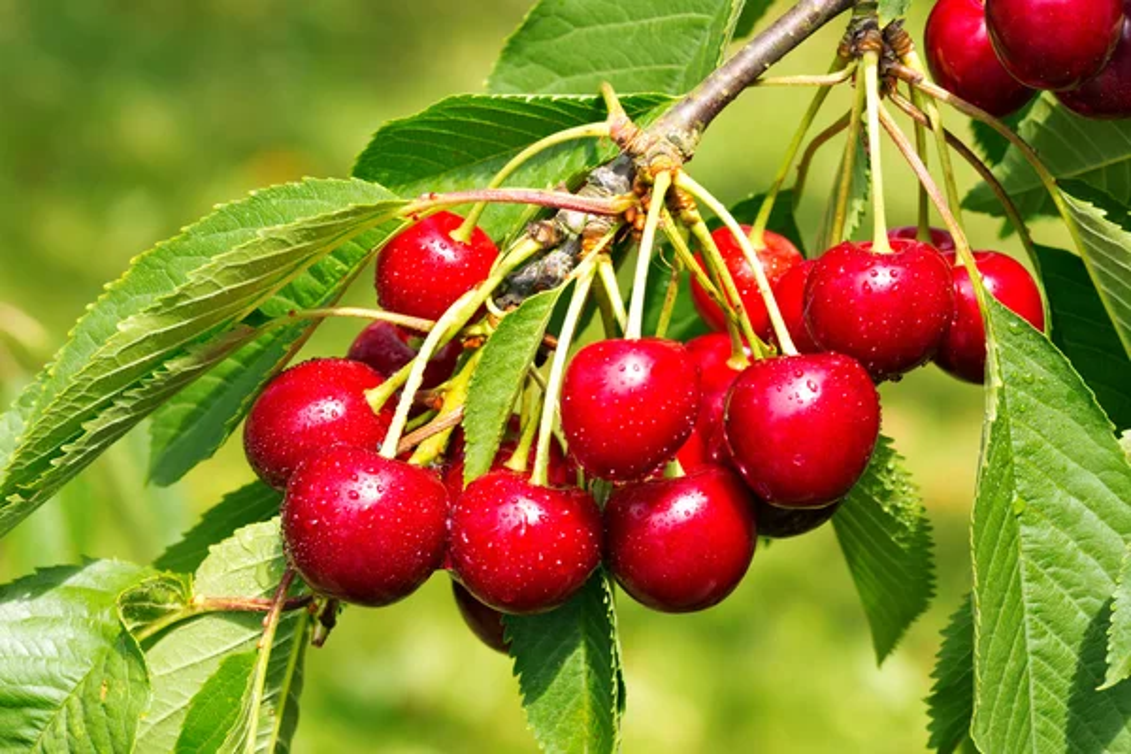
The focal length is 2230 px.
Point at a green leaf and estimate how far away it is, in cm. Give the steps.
Pixel: (888, 547)
Edges: (881, 436), (890, 653)
Size in pixels = √((890 − 881)² + (653 − 436)²) = 217 px
Real size ≈ 3.6 cm
Distance = focal length × real size / size in pixels = 2230 × 3.6 / 217 = 37.0 cm
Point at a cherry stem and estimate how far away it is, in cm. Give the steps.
Pixel: (749, 255)
Edges: (683, 172), (796, 355)
Size in pixels = √((796 − 683)² + (355 − 172)²) = 215 px
Real size ≈ 3.2 cm
Distance = focal length × real size / size in pixels = 2230 × 3.2 / 215 = 33.2 cm
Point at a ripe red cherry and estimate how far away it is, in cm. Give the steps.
Pixel: (364, 524)
Edges: (283, 498), (443, 553)
Size in pixels = √((443 − 283)² + (553 − 498)²) = 169 px
Real size ≈ 2.3 cm
Distance = focal length × real size / size in pixels = 2230 × 2.3 / 169 = 30.3 cm
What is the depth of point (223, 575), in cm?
34.2
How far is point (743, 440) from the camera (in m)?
0.31
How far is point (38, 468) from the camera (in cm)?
32.7
